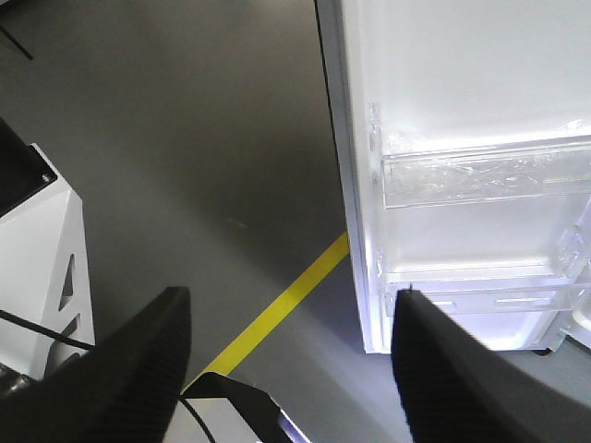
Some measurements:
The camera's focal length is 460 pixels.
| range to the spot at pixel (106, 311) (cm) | 126 |
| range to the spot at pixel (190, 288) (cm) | 125 |
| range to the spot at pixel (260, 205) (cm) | 139 |
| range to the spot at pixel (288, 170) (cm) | 148 |
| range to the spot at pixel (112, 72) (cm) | 206 |
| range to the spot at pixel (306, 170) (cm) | 147 |
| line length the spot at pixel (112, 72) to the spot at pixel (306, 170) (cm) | 116 |
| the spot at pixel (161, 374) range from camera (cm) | 10 |
